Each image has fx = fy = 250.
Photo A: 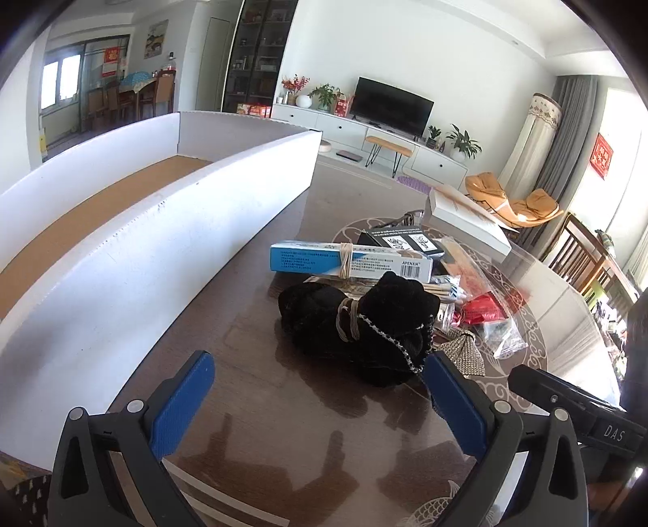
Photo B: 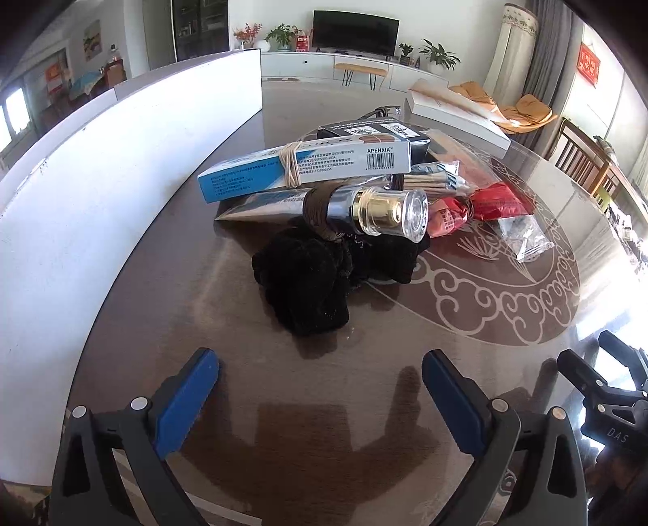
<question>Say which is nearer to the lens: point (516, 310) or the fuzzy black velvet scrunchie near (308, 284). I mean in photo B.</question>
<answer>The fuzzy black velvet scrunchie near (308, 284).</answer>
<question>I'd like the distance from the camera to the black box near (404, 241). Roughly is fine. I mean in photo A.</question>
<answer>28 cm.</answer>
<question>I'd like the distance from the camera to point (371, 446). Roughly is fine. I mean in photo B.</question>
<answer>10 cm.</answer>
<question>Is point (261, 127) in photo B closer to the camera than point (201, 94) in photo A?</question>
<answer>Yep.</answer>
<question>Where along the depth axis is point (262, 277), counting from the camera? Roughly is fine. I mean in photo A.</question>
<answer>24 cm.</answer>
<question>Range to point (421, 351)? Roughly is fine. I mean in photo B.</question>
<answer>12 cm.</answer>
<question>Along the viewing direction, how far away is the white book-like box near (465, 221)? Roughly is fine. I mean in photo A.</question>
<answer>44 cm.</answer>
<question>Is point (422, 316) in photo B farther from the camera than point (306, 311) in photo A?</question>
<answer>Nope.</answer>
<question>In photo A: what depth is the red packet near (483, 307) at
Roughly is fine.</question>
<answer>22 cm.</answer>
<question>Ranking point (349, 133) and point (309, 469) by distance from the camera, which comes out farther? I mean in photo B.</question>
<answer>Point (349, 133).</answer>
